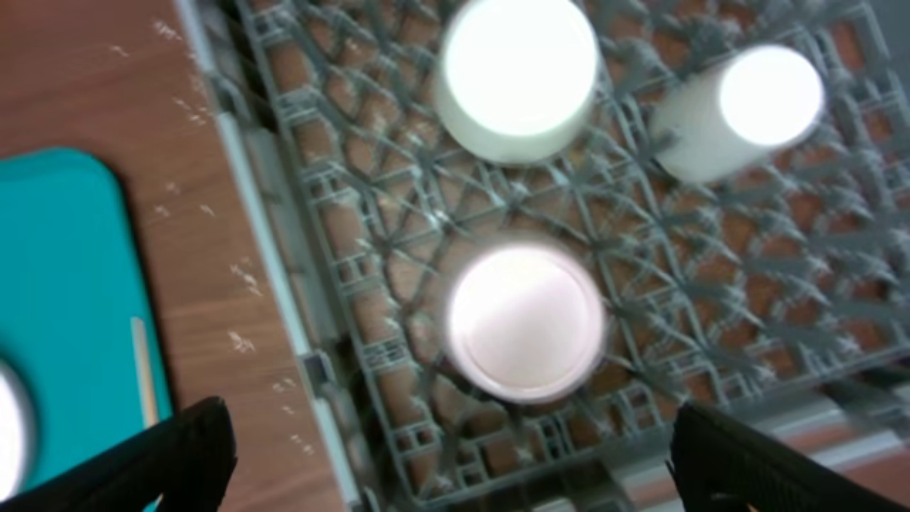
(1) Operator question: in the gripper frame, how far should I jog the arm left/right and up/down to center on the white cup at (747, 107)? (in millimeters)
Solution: right by 164, up by 40
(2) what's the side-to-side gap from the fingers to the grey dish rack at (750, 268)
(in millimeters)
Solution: right by 227
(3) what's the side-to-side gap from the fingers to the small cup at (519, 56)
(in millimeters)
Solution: right by 41
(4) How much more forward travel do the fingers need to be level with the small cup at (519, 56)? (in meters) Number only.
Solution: 0.238
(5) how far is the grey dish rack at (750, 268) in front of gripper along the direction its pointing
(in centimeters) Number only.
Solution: 24.5
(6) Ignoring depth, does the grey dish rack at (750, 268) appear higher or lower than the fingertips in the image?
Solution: higher
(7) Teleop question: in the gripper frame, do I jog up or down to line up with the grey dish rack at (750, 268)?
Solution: down
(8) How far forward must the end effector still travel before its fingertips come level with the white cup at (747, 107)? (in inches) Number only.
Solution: 7.7
